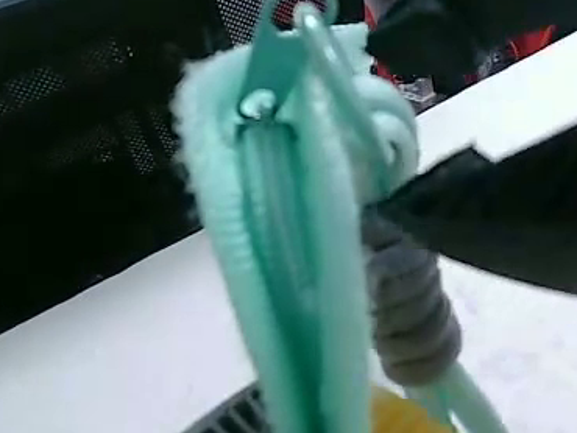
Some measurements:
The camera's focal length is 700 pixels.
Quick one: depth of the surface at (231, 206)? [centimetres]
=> 9.9
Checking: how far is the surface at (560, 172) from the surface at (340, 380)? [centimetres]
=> 4.6
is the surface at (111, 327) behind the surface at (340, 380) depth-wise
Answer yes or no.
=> Yes.
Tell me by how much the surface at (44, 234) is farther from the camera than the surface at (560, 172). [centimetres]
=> 56.4
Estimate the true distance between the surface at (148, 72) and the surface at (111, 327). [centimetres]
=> 22.7
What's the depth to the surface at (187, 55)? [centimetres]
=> 59.1
